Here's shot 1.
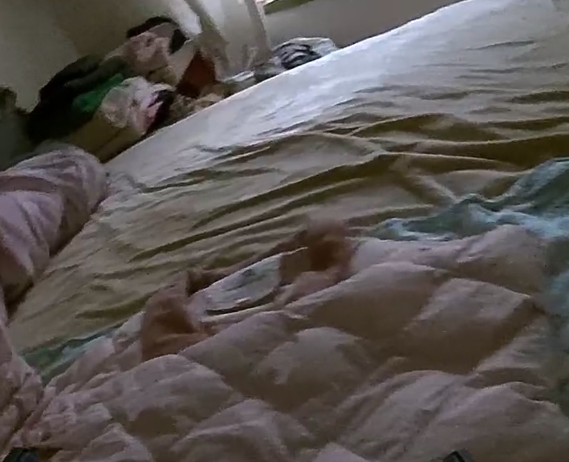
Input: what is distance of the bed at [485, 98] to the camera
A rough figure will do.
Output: 673 millimeters
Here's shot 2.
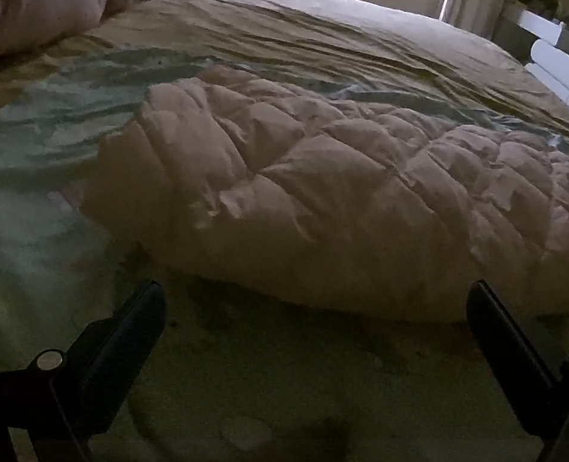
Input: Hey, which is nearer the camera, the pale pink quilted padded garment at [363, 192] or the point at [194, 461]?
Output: the point at [194, 461]
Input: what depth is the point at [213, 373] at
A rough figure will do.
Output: 238 millimeters
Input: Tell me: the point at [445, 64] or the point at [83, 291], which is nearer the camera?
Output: the point at [83, 291]
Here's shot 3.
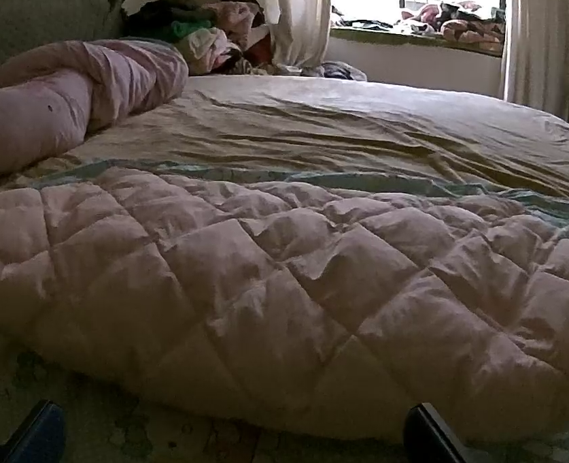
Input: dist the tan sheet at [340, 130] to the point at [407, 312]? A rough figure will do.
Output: 782 millimeters
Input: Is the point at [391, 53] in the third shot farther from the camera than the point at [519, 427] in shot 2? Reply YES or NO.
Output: YES
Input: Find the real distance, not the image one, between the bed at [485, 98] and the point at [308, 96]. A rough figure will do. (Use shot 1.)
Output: 564 millimeters
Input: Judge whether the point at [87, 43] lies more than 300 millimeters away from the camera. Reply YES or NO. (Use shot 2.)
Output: YES
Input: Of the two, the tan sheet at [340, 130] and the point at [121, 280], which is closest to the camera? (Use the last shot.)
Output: the point at [121, 280]
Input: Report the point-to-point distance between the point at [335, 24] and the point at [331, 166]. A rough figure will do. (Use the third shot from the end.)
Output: 2125 millimeters
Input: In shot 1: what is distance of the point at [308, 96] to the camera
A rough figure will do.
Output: 1171 millimeters
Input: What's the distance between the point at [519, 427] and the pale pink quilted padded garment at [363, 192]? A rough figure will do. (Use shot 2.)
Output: 233 millimeters
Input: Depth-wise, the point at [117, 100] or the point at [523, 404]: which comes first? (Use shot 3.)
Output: the point at [523, 404]
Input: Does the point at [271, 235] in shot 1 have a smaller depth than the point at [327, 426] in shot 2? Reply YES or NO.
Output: NO
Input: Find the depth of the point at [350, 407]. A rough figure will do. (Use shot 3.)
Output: 221 millimeters
